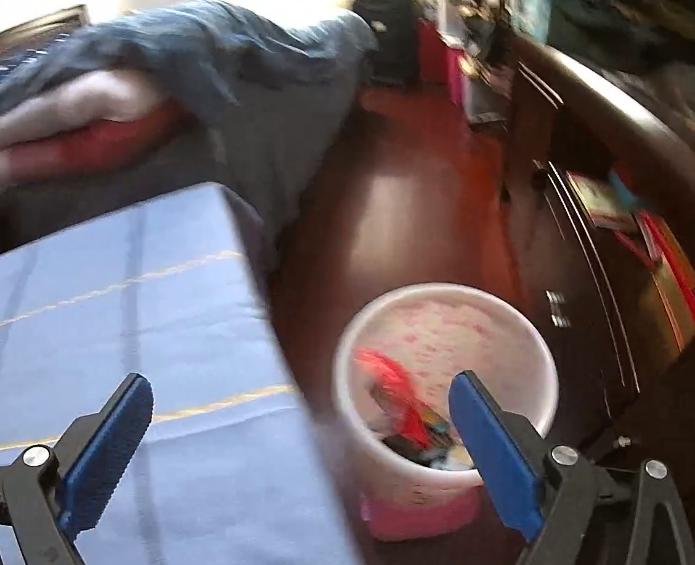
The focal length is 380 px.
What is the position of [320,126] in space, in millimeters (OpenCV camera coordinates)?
(-83, -521, 1188)

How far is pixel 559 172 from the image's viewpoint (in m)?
0.751

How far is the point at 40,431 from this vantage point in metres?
0.200

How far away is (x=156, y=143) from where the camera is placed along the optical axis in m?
0.502

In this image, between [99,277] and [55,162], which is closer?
[99,277]

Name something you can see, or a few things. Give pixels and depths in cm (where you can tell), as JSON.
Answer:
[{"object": "white bin", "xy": [447, 333], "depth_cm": 45.6}, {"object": "long dark dresser", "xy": [674, 191]}, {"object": "red snack bag", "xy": [391, 382]}]

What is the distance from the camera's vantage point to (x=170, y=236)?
373mm

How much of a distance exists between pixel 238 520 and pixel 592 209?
2.513 ft

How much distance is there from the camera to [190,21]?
1.388 ft

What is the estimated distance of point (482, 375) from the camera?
46.4cm

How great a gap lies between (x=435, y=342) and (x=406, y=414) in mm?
116

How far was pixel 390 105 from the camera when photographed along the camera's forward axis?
2107 millimetres

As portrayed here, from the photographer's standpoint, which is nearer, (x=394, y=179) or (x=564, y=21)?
(x=564, y=21)

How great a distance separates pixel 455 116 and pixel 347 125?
0.657 m

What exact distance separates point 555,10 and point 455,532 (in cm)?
109.1

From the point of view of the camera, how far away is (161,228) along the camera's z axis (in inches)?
15.17

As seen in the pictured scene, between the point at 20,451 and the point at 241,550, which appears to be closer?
the point at 241,550

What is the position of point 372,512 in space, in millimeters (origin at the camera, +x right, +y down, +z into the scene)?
(46, 335, 478)
